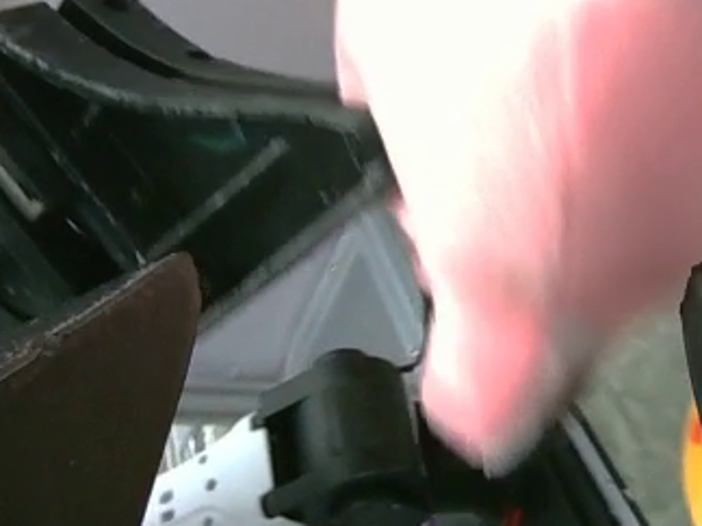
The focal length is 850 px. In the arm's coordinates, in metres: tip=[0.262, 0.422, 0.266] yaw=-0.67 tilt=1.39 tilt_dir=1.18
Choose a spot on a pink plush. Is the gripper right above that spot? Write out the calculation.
Pink plush: at (562, 33)
Spot straight below the gripper: (464, 280)
Offset right in the picture ≈ 0.035 m
Offset up in the picture ≈ 0.033 m
Picture right, in the arm's axes = (cos(yaw), sin(yaw)) = (cos(-0.67), sin(-0.67)) = (0.784, -0.621)
Picture up, in the arm's axes = (-sin(yaw), cos(yaw)) = (0.621, 0.784)
Move = offset right × picture right + offset up × picture up = 0.035 × (0.784, -0.621) + 0.033 × (0.621, 0.784) = (0.048, 0.004) m
Target = tip + move = (0.262, 0.422) + (0.048, 0.004) = (0.310, 0.426) m
Length of the move = √(0.048² + 0.004²) = 0.048 m
Lined up (within 0.02 m)? 0.048 ≥ 0.02, so no
